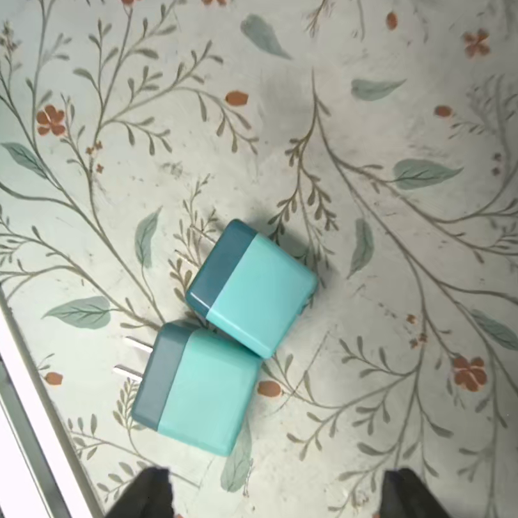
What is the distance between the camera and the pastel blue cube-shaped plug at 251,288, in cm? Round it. Depth: 18 centimeters.
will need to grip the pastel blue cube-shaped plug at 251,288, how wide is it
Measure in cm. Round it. About 4 centimeters, judging by the image.
